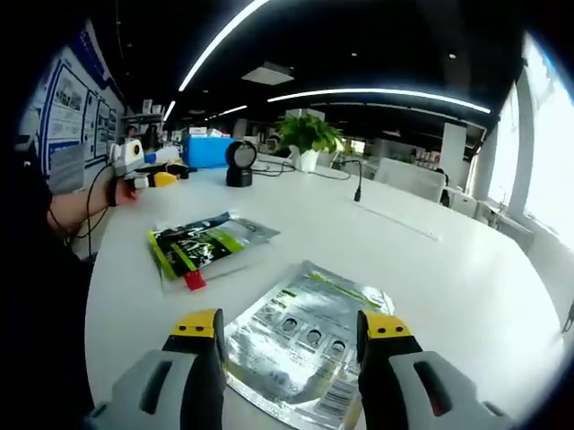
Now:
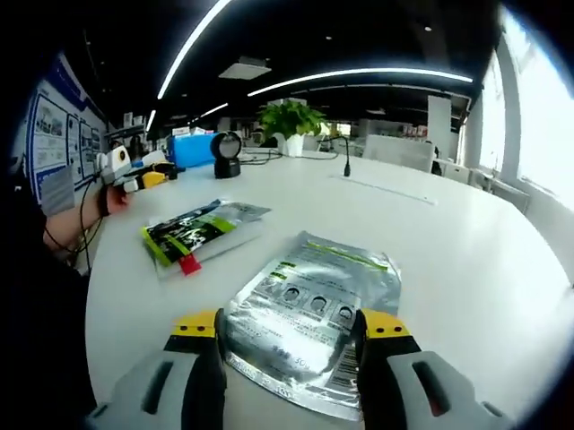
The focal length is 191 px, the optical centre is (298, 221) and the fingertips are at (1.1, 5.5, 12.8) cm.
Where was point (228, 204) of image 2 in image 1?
[237, 220]
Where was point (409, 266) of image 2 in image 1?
[405, 301]
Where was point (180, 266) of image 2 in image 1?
[186, 281]
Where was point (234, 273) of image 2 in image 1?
[237, 296]
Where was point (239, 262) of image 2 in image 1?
[243, 285]
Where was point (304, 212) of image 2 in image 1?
[310, 237]
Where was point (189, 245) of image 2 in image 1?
[196, 261]
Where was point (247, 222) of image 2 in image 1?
[255, 244]
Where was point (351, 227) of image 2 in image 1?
[353, 259]
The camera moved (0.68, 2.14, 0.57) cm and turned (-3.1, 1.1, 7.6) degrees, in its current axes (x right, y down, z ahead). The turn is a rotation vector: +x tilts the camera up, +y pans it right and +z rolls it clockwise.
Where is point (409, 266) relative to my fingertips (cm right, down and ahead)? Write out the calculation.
In image 1: (405, 301)
Lens distortion: too large to triangulate
Depth ≈ 16.8 cm
Right of the camera ≈ 11.5 cm
Down from the camera ≈ 4.7 cm
From the fingertips = (right, down, depth) - fingertips = (11.5, 4.7, 16.8) - (1.1, 5.5, 12.8) = (10.4, -0.8, 4.0) cm
Would the fingertips close on that exact spot? no
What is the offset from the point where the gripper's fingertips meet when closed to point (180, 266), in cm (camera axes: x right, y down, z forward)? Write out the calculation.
In image 1: (186, 281)
Lens distortion: too large to triangulate
Depth ≈ 15.0 cm
Right of the camera ≈ -11.0 cm
Down from the camera ≈ 4.2 cm
From the fingertips = (right, down, depth) - fingertips = (-11.0, 4.2, 15.0) - (1.1, 5.5, 12.8) = (-12.1, -1.3, 2.2) cm
Would the fingertips close on that exact spot? no
